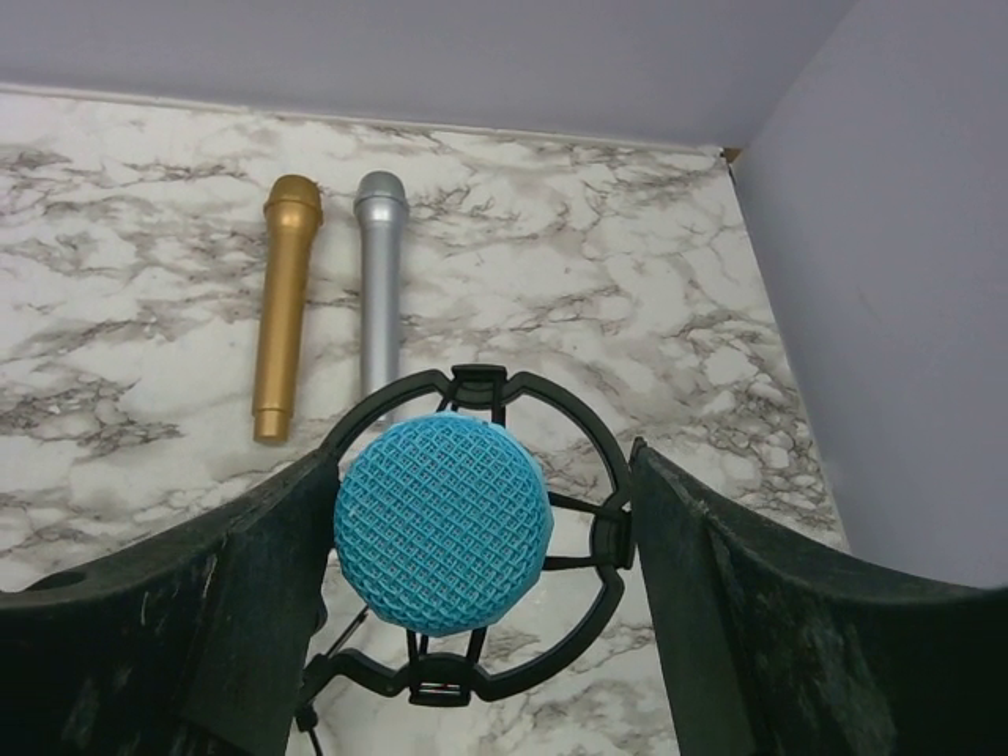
Which fits the blank to make this true, farther from or closer to: 'the gold mic located at (x=292, y=208) is ___ the camera than the blue microphone located at (x=443, y=518)'?
[A] farther from [B] closer to
[A]

If the photo is cropped starting at the upper edge, would the silver mic located at (x=380, y=205) be removed before the blue microphone located at (x=443, y=518)?
[A] yes [B] no
[A]

Going by the picture, should the gold mic located at (x=292, y=208) be shifted right or left to make it more off-centre?
[A] left [B] right
[A]

Where should a robot be, left or right of the gold mic located at (x=292, y=208), to push it away from the side edge of the picture it's nearest?
[A] right [B] left
[B]

Counting pixel rows from the top of the image, which of the blue microphone located at (x=443, y=518) or the gold mic located at (x=292, y=208) has the lower row index?
[A] the blue microphone [B] the gold mic
[B]

